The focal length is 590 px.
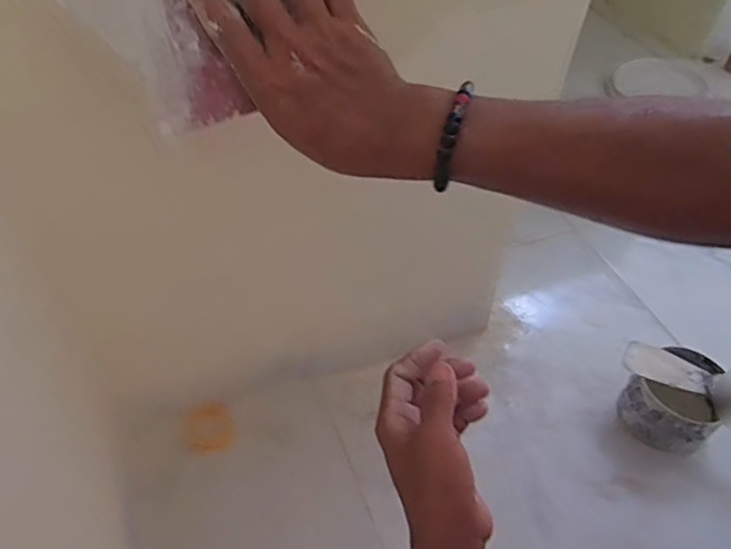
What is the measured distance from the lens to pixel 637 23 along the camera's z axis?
1363mm

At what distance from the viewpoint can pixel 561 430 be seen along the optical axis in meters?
0.76

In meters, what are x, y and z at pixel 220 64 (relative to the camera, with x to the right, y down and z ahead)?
(-0.087, -0.125, 0.346)

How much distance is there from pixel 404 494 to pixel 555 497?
39.4cm

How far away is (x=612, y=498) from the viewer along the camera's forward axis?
71.4 centimetres

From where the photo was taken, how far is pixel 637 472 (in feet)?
2.44

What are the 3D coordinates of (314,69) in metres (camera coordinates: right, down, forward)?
(-0.029, -0.115, 0.330)

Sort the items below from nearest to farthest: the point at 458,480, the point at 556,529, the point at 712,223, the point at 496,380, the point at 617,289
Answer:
the point at 712,223, the point at 458,480, the point at 556,529, the point at 496,380, the point at 617,289

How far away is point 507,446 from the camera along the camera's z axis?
746 mm

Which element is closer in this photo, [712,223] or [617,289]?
[712,223]

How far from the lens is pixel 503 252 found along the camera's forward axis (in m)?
0.90

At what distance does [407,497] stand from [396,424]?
0.05 metres

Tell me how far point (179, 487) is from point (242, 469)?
3.14 inches

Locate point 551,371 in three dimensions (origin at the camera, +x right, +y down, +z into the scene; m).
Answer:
(0.246, 0.129, 0.826)

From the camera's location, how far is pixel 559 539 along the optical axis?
690mm

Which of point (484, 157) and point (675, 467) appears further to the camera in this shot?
point (675, 467)

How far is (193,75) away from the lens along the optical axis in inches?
13.43

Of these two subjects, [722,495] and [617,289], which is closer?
[722,495]

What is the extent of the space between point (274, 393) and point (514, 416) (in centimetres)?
30.2

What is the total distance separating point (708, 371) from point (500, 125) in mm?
558

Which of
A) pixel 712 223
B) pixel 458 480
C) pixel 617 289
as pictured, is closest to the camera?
pixel 712 223

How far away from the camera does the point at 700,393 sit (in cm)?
72.1

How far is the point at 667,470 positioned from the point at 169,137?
0.70 m
